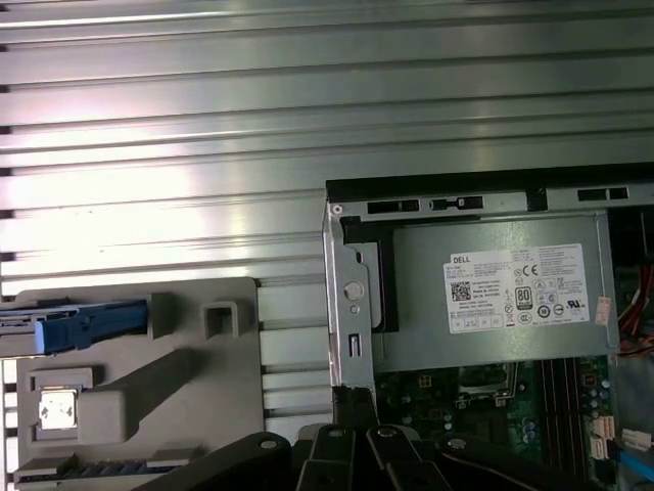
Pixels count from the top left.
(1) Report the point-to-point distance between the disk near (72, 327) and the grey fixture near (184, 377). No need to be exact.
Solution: Approximately 0.14 m.
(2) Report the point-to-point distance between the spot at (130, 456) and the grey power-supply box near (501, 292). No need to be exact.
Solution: Approximately 0.34 m.
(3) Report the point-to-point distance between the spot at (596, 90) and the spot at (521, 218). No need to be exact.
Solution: Approximately 0.27 m.
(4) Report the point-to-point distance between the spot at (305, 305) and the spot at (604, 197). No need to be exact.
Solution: Approximately 0.24 m.
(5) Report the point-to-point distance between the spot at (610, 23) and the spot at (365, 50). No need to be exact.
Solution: Approximately 0.24 m.
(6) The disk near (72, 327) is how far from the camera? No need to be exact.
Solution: Approximately 0.23 m.
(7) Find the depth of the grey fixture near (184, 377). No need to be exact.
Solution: Approximately 0.35 m.
